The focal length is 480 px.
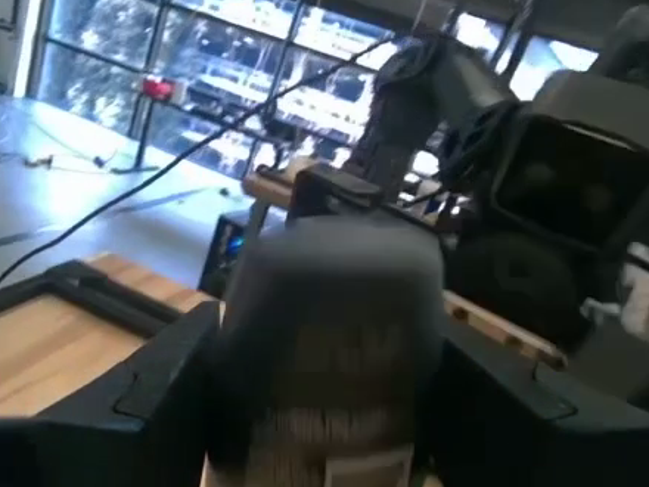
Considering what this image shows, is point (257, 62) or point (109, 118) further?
point (109, 118)

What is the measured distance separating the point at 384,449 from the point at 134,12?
533.3cm

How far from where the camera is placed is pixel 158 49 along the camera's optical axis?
4.516 metres

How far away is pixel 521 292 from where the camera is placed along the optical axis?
18.1cm

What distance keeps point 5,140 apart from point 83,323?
4.144 metres

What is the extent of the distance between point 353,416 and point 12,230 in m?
3.061

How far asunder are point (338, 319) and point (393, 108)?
45.4cm

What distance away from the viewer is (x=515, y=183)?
17.8 centimetres

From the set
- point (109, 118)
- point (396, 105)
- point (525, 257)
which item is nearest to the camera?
point (525, 257)

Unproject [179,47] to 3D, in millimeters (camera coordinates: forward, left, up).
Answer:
(4477, 1408, 1889)

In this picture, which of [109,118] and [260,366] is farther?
[109,118]

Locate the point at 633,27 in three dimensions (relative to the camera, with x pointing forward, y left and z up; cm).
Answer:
(20.2, -12.2, 8.6)

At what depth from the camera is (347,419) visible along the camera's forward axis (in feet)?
0.254

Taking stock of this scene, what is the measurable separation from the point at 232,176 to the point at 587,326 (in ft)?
14.870

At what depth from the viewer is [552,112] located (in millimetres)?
165

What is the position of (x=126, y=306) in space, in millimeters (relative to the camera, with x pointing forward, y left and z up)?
(625, 270, -85)

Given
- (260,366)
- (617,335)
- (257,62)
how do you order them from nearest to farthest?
(260,366), (617,335), (257,62)

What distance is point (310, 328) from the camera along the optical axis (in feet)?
0.246

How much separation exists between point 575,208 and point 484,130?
113 mm

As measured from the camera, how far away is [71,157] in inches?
161.11

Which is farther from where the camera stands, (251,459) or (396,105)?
(396,105)

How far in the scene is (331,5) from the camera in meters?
4.229

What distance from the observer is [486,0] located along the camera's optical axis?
12.961 feet
